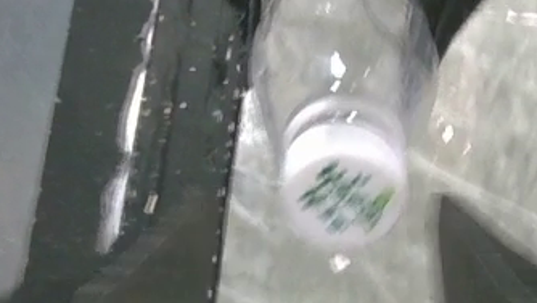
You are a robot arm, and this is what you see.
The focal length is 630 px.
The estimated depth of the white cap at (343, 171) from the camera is 14.3 cm.
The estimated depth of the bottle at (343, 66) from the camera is 16.9 cm.
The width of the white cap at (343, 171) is 2.9 cm.
